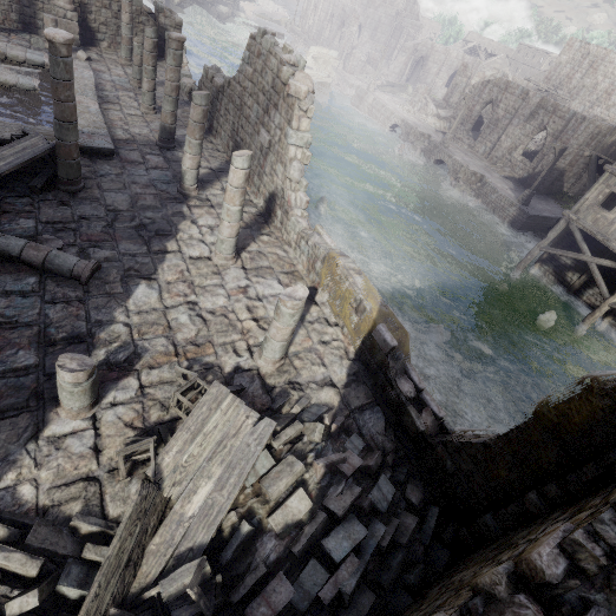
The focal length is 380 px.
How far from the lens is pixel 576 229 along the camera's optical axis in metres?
21.1

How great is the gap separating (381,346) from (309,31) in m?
76.4

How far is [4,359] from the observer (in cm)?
691

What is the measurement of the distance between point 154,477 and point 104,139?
38.8 feet

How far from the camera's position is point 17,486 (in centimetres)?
571

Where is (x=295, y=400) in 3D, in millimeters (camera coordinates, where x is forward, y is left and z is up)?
(8435, 278, -2012)

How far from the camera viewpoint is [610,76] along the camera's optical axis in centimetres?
4395

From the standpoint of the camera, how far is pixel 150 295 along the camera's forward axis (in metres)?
9.19

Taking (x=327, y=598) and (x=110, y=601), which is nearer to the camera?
(x=110, y=601)

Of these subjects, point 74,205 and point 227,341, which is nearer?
point 227,341

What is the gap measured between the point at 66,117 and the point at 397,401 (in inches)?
433

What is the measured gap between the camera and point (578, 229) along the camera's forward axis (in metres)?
21.1

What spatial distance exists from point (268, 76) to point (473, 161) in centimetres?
2882

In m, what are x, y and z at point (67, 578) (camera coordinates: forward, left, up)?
(4.99, 3.07, -3.44)

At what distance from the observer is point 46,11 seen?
1914 centimetres

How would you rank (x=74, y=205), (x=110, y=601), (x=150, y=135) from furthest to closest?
(x=150, y=135) → (x=74, y=205) → (x=110, y=601)

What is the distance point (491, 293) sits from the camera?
71.7 feet

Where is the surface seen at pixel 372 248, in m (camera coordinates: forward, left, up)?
(21.15, -3.61, 3.41)

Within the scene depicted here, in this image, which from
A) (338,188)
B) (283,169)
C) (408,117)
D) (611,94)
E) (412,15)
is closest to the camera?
(283,169)

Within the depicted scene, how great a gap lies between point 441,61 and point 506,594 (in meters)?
66.2

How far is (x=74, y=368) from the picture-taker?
6.07m

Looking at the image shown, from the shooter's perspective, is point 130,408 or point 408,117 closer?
point 130,408

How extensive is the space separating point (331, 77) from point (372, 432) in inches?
2235
